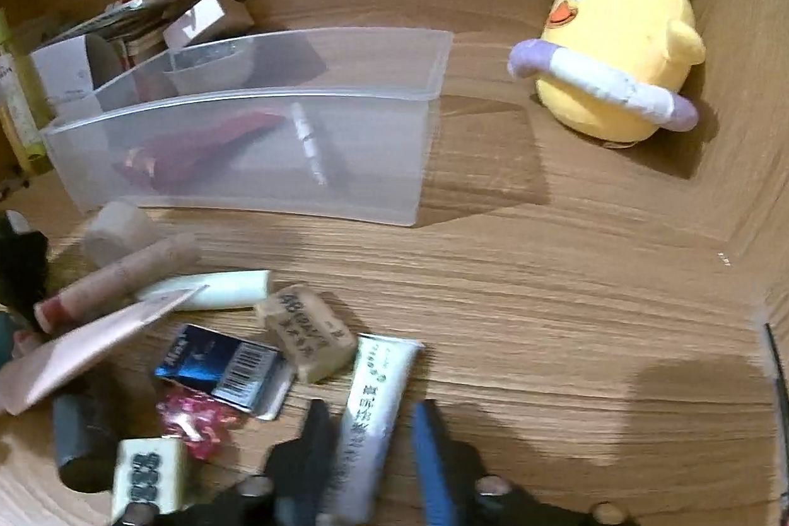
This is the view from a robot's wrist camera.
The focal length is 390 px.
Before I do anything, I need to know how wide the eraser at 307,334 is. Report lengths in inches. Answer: roughly 1.0 in
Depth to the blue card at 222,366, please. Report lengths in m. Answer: roughly 0.139 m
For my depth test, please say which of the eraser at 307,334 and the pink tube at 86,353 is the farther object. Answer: the eraser
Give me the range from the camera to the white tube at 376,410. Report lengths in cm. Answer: roughly 12.6 cm
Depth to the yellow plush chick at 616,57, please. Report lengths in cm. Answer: roughly 17.9 cm
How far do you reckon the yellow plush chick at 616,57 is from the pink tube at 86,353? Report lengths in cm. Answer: roughly 32.7 cm
